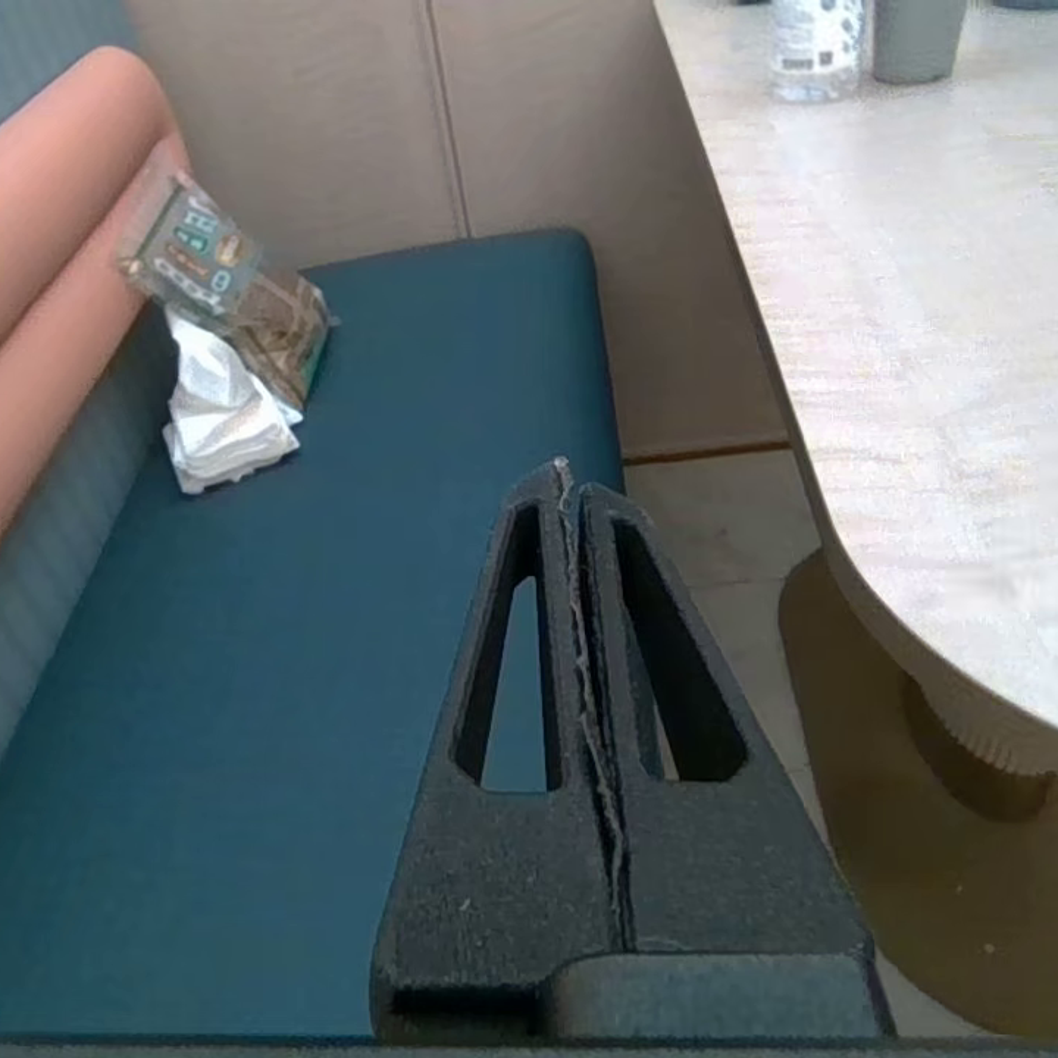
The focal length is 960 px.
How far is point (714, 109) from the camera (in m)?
0.766
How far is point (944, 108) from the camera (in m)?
0.693
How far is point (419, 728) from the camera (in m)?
0.720
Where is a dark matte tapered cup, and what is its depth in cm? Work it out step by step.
Position in the image: (922, 63)
Edge pixels: (873, 42), (958, 42)
Apparent size = 958 - 873 = 85 px
Real size ~ 6.2 cm
Depth = focal length * real size / apparent size = 960 * 6.2 / 85 = 70.0 cm
